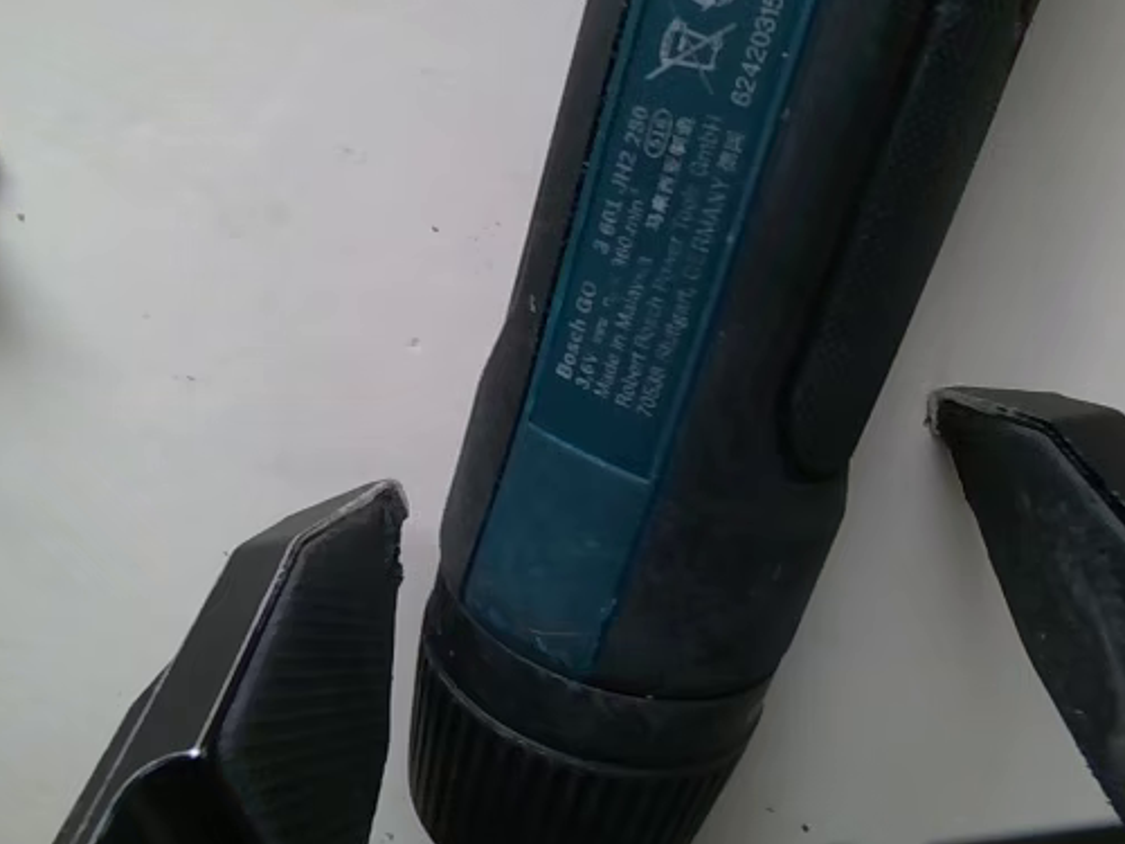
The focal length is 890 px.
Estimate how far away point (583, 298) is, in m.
0.075
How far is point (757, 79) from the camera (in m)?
0.067
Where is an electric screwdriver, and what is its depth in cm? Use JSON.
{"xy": [725, 262], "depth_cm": 7.0}
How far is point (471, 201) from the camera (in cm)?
10.5
